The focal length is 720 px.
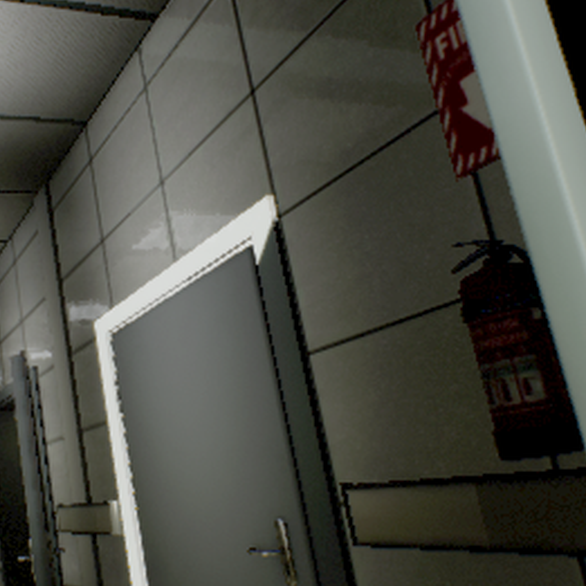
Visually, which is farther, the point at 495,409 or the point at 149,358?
the point at 149,358

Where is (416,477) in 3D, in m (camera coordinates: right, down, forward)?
(0.32, 0.51, 2.08)

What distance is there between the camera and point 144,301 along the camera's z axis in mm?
3432

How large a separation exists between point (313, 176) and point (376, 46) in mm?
450

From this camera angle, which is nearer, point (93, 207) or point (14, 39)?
point (14, 39)

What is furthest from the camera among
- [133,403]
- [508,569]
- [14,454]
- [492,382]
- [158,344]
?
[14,454]

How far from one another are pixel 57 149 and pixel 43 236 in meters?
0.75

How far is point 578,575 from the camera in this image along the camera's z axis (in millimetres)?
1705

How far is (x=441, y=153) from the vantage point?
1.95 m

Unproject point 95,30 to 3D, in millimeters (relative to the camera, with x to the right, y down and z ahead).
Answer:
(-911, -1199, 3165)

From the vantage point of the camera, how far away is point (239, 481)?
2.82m

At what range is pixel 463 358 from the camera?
193 cm

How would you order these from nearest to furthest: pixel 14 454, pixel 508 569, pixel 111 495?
pixel 508 569 → pixel 111 495 → pixel 14 454

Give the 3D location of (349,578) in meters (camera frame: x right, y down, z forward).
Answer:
(0.16, 0.89, 2.31)

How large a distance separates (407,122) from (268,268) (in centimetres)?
76

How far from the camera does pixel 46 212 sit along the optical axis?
4.64m

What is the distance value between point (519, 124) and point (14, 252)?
17.1 ft

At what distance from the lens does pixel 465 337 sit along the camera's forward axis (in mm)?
1917

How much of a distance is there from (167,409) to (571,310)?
2671 mm

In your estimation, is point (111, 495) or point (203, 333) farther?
point (111, 495)

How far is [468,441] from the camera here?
1.93 m

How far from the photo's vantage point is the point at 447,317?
196 cm

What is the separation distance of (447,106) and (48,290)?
3465 mm
